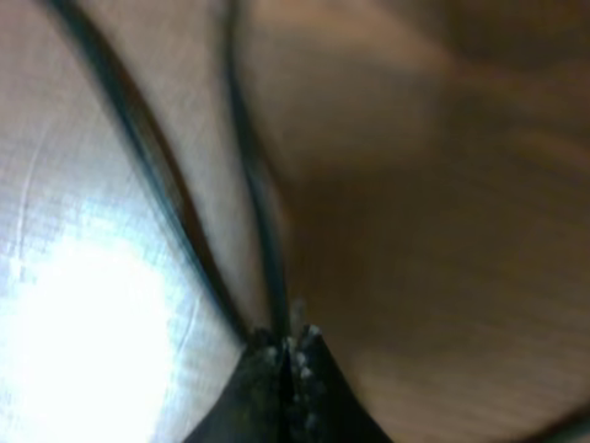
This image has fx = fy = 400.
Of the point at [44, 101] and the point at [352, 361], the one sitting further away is the point at [352, 361].
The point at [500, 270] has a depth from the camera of 11.6cm.
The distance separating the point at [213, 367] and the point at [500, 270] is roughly 8.7cm.
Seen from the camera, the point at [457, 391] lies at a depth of 12.3cm.
